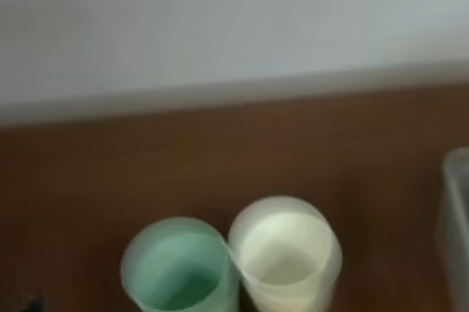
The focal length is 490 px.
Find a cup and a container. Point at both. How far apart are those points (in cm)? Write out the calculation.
Cup: at (180, 281), depth ≈ 40.8 cm
Container: at (287, 253), depth ≈ 40.4 cm
Difference across the image ≈ 9.2 cm
Depth difference = 40.8 − 40.4 = 0.4 cm
Straight-line distance = √(difference across the image² + depth difference²) = √(9.2² + 0.4²) = 9.2 cm
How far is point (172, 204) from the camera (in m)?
0.514
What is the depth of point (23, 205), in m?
0.519
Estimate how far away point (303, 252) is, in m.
0.404
